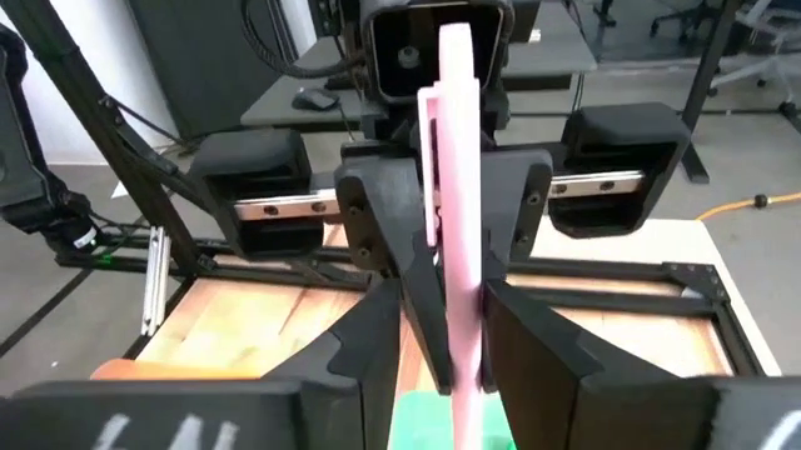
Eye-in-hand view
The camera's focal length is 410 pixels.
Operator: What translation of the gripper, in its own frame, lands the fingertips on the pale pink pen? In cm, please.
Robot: 0.1 left; 4.9 up; 0.6 forward
